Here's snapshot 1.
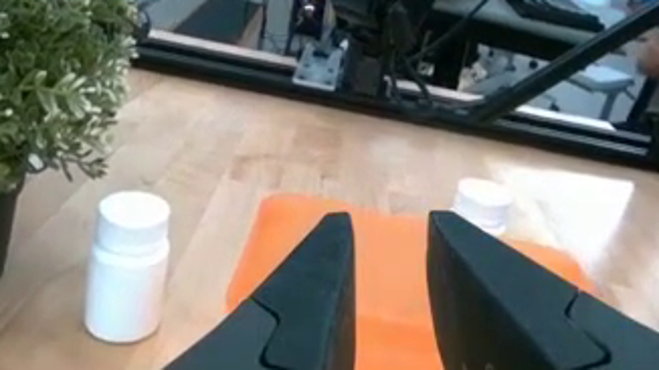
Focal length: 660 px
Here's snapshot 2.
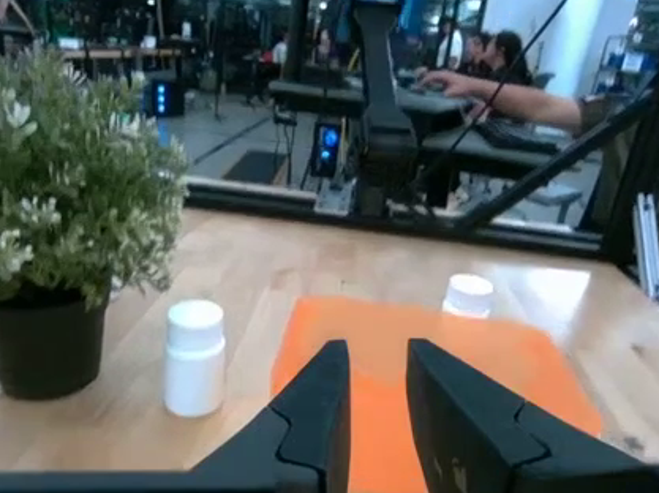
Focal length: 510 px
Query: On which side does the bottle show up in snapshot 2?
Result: left
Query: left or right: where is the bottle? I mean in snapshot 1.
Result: left
